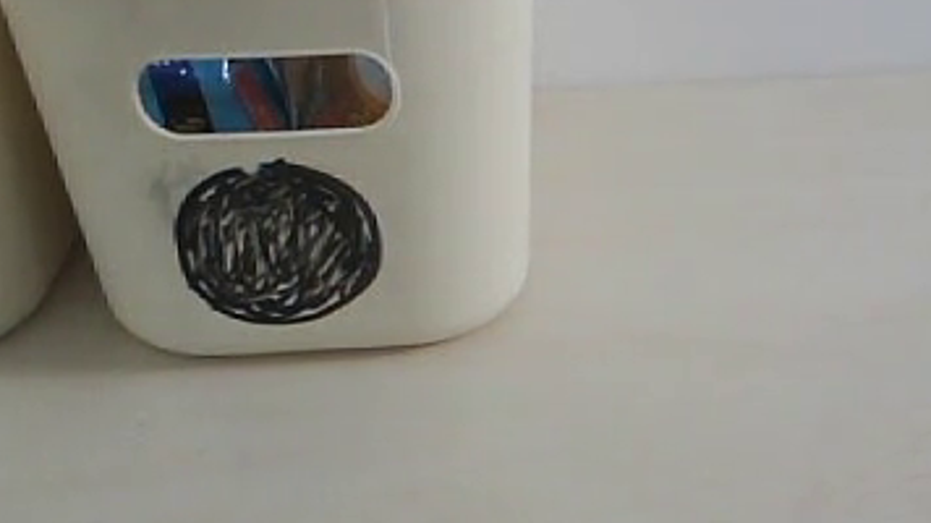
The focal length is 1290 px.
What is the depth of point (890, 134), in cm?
62.6
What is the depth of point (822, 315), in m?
0.494
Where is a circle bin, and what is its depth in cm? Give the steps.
Position in the image: (422, 194)
Opposite edges: (30, 75), (529, 75)
Span in pixels = 529 - 30 = 499 px
Physical span: about 15.7 cm
Depth = focal length * physical span / span in pixels = 1290 * 15.7 / 499 = 40.6 cm
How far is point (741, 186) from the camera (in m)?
0.583
